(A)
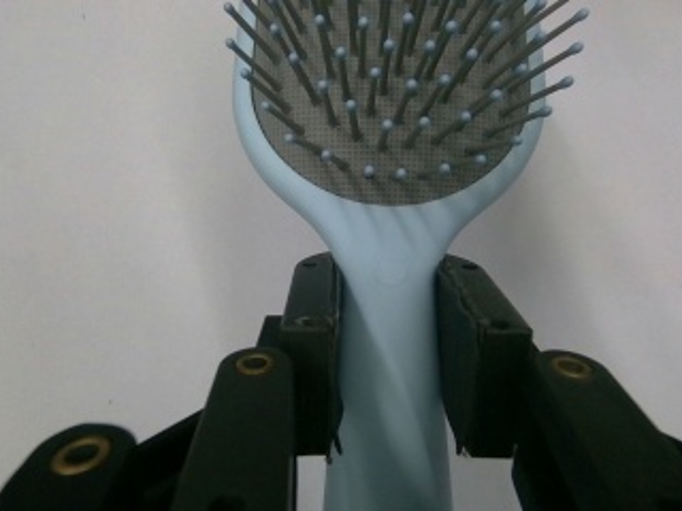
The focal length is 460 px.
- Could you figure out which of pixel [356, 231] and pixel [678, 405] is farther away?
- Pixel [678, 405]
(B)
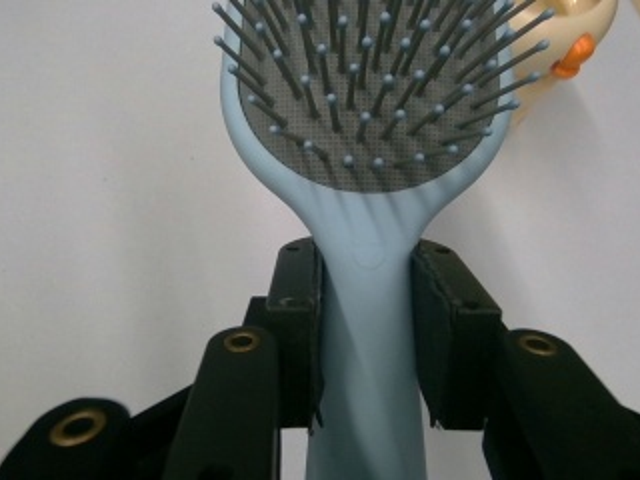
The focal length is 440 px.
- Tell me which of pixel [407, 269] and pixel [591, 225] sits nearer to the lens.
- Pixel [407, 269]
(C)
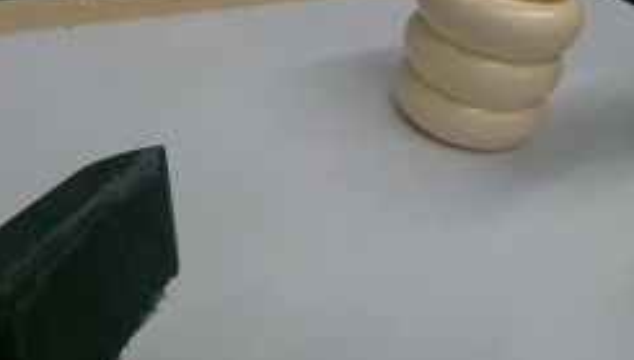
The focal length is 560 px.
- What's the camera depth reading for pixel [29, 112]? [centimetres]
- 32.0 cm
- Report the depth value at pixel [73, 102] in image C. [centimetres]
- 33.2 cm
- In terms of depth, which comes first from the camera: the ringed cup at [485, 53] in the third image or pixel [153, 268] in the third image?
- Pixel [153, 268] in the third image
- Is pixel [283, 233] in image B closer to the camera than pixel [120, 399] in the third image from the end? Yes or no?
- No
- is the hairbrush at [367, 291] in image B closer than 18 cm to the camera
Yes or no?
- Yes
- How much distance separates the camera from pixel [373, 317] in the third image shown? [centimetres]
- 24.6 cm
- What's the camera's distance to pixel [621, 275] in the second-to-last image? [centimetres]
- 27.3 cm
